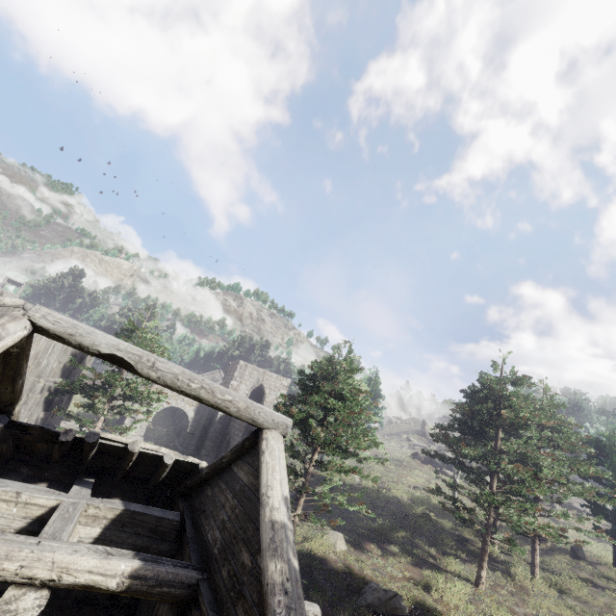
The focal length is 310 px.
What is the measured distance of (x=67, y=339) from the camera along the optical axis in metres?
5.23

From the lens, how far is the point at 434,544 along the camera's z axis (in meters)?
19.5

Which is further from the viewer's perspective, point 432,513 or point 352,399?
point 432,513

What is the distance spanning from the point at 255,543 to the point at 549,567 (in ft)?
86.2

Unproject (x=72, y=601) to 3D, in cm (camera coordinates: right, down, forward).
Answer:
(-598, 745, 783)

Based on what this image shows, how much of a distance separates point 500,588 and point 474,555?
11.7ft

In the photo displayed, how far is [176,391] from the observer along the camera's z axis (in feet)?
18.9

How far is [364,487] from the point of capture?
2812 centimetres

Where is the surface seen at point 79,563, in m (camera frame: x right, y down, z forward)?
(-3.37, 3.76, 4.54)

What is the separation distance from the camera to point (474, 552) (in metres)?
19.9

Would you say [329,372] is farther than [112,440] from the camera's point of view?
Yes

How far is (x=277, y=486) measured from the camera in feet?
16.2

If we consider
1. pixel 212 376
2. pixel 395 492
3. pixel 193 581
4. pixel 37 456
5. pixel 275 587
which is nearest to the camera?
pixel 275 587

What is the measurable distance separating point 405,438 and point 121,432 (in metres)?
64.7

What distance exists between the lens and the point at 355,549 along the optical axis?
16.0 metres

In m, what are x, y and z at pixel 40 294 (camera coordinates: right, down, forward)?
(-57.67, -3.01, 66.50)

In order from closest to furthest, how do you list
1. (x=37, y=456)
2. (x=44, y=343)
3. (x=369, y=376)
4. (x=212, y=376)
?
(x=37, y=456)
(x=44, y=343)
(x=369, y=376)
(x=212, y=376)

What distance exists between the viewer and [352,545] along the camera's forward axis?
1627cm

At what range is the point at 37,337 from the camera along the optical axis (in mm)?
14992

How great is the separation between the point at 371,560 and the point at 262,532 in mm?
14819

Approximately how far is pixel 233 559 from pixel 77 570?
7.27ft

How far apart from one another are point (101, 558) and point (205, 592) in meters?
1.68

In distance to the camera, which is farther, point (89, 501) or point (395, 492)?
point (395, 492)
